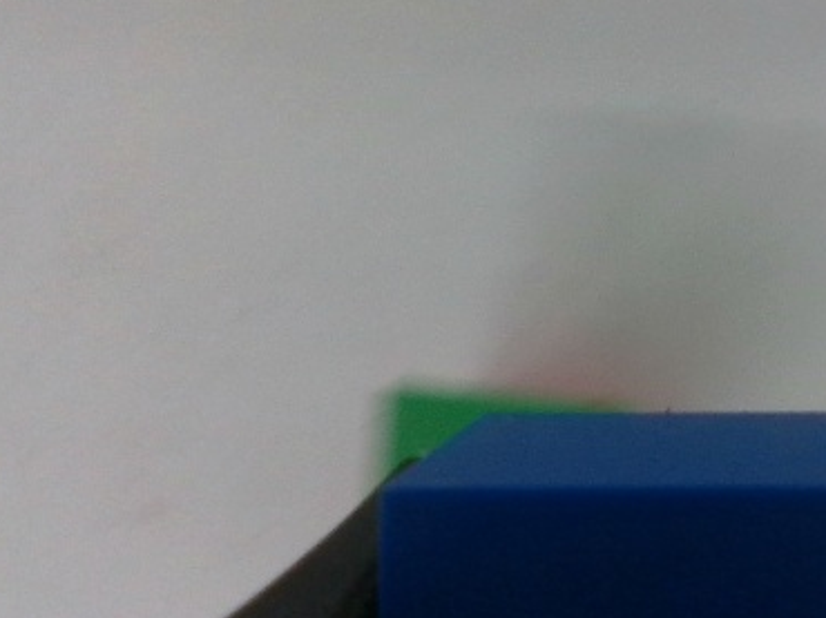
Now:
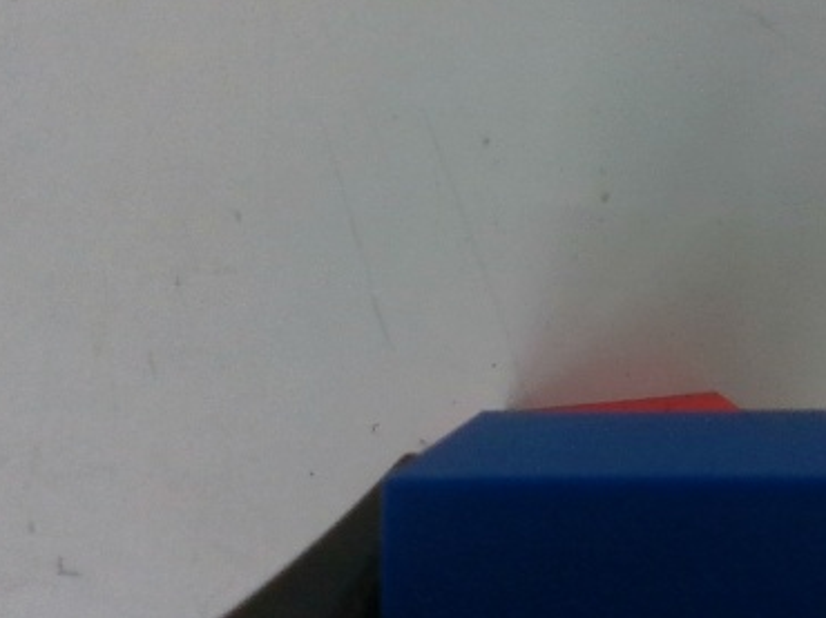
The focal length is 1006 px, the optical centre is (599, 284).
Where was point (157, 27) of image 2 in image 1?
[236, 149]
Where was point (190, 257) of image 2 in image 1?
[246, 304]
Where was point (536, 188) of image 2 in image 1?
[488, 260]
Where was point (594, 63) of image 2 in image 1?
[533, 173]
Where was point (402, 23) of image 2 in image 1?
[400, 145]
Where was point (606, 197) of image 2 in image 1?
[537, 267]
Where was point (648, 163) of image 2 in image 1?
[569, 244]
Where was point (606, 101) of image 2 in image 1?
[540, 200]
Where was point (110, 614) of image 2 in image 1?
[173, 553]
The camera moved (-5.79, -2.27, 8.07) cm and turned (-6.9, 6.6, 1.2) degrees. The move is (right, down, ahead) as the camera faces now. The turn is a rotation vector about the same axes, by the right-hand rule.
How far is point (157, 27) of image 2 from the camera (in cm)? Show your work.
Same point in image 1: (236, 149)
Lens distortion: small
With the camera's turn undone = (236, 149) rotated by (6.9, -6.6, -1.2) degrees = (83, 22)
Shift in x = 83 − 157 = -74 px
Pixels from centre = 83 − 599 = -516 px
Depth = (focal length × move right − pixels from centre × move ahead) / shift = (1006 × (-5.79) − (-516) × 8.07) / (-74) = (-5824.74 − (-4164.12)) / (-74) = -1660.62 / (-74) = 22.4 cm
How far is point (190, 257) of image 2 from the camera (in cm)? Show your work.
Same point in image 1: (246, 304)
Lens distortion: small
With the camera's turn undone = (246, 304) rotated by (6.9, -6.6, -1.2) degrees = (107, 189)
Shift in x = 107 − 190 = -83 px
Pixels from centre = 107 − 599 = -492 px
Depth = (focal length × move right − pixels from centre × move ahead) / shift = (1006 × (-5.79) − (-492) × 8.07) / (-83) = (-5824.74 − (-3970.44)) / (-83) = -1854.3 / (-83) = 22.3 cm
